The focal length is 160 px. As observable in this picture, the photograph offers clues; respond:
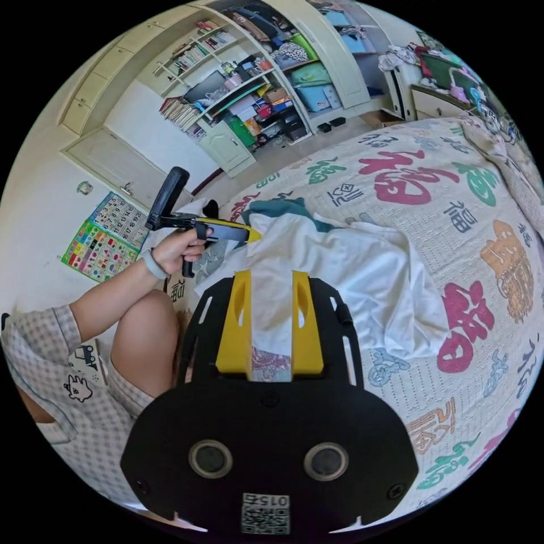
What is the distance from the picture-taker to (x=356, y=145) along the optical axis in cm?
36.6

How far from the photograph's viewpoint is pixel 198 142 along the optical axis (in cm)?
141.7

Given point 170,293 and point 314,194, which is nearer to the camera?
point 314,194

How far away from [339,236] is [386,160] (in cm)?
29.7

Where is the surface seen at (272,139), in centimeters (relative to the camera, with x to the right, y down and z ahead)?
(0.3, -206.1, 189.5)

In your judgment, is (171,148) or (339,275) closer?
(339,275)

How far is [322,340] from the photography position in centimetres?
6.9

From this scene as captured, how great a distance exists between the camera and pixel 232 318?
79 mm

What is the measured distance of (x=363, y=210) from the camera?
27.3 centimetres

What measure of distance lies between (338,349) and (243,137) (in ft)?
7.914

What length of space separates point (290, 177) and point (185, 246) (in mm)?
384

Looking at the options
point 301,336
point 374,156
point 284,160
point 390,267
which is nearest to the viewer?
point 301,336

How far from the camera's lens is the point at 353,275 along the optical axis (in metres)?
0.225

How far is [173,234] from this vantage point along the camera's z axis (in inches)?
10.00

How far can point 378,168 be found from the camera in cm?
29.0

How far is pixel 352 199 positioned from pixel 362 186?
0.048 m

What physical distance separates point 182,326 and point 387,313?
0.523 meters

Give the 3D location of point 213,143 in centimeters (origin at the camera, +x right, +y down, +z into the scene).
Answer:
(-71.3, -159.8, 145.6)

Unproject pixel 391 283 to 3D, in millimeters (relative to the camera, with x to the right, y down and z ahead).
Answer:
(181, 11, 201)

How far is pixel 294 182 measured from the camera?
0.425m

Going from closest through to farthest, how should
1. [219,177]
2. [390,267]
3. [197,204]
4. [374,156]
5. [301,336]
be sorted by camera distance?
[301,336]
[390,267]
[374,156]
[197,204]
[219,177]

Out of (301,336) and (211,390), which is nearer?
(211,390)

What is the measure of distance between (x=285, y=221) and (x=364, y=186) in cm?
20.4
